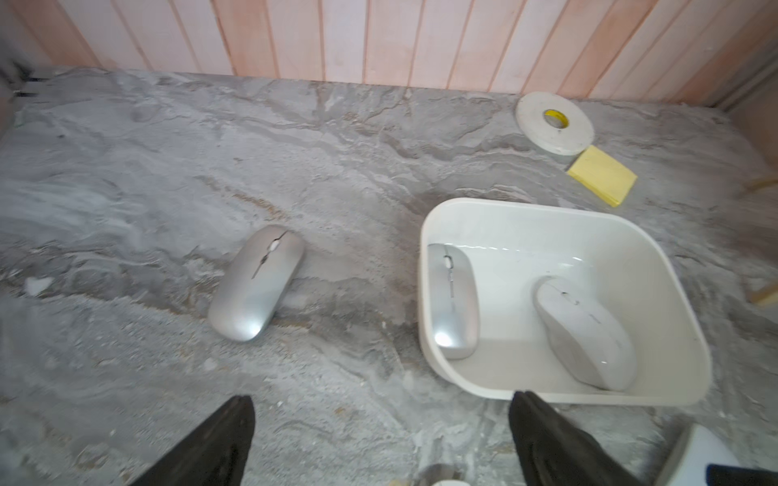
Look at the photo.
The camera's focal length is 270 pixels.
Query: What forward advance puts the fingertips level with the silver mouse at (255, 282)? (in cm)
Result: Approx. 14.5 cm.
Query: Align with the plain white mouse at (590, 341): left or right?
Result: It's right for the plain white mouse at (590, 341).
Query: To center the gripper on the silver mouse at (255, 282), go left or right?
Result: It's left for the silver mouse at (255, 282).
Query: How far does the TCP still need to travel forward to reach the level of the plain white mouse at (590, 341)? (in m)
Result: 0.126 m from the fingertips.
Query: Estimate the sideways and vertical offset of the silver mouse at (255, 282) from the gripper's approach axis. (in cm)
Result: In the gripper's frame, pointing the fingers straight at the silver mouse at (255, 282) calls for a shift of 11.5 cm to the left and 4.9 cm down.
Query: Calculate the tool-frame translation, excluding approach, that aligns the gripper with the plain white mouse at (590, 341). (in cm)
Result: Move 19.2 cm to the right and 9.7 cm down.
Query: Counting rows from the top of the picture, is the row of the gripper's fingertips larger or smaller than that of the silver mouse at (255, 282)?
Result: The row number is larger for the gripper's fingertips.
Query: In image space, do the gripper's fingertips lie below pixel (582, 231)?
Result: Yes.
